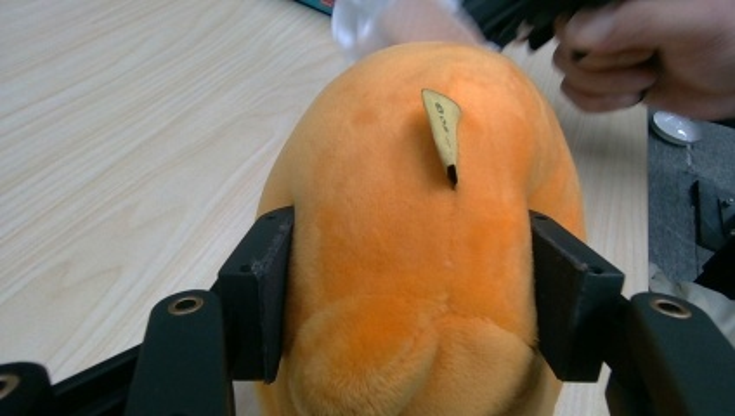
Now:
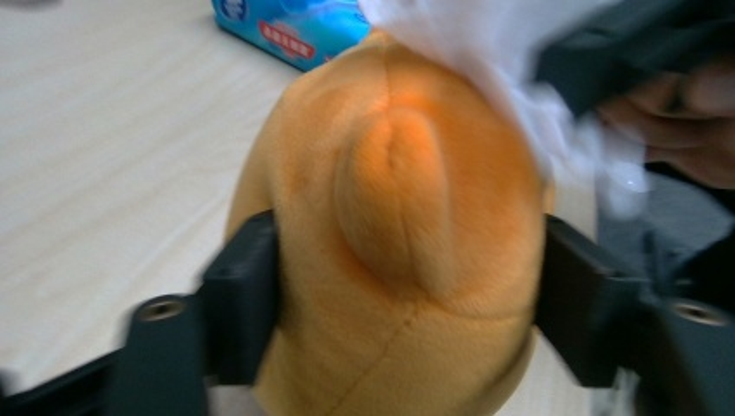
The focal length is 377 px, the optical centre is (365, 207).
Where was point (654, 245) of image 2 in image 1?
[699, 197]
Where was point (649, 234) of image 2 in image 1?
[695, 186]
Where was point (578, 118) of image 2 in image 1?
moved
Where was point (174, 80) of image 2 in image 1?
[220, 35]
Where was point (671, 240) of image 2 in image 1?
[721, 191]
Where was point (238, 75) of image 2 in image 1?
[279, 27]
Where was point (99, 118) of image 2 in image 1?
[158, 73]
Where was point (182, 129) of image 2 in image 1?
[234, 78]
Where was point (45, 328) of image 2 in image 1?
[144, 248]
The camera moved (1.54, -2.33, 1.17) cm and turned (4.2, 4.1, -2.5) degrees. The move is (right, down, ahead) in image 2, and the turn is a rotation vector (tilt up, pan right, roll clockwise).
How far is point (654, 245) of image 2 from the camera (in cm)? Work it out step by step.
Match in image 1: (699, 197)
Lens distortion: small
Corrected for the turn = (699, 197) rotated by (-4.2, -4.1, 2.5) degrees = (654, 238)
Disparity in y = 238 - 245 = -7 px, too small to triangulate
Estimated depth ≈ 121.0 cm
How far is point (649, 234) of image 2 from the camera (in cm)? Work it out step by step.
Match in image 1: (695, 186)
Lens distortion: small
Corrected for the turn = (695, 186) rotated by (-4.2, -4.1, 2.5) degrees = (650, 227)
Disparity in y = 227 - 234 = -7 px, too small to triangulate
Estimated depth ≈ 124.1 cm
